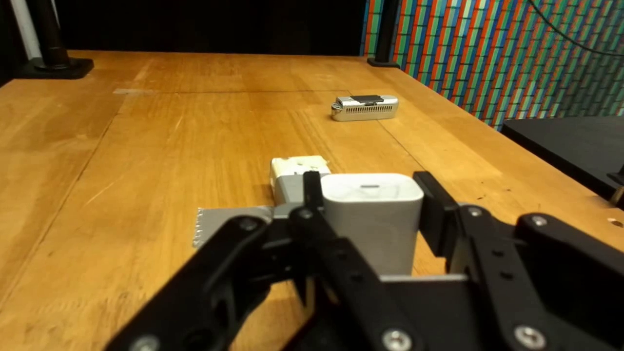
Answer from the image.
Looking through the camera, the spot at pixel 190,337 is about 7.8 centimeters away.
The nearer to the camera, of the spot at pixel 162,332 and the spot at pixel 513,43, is the spot at pixel 162,332.
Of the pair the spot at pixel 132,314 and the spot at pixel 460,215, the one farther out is the spot at pixel 132,314.
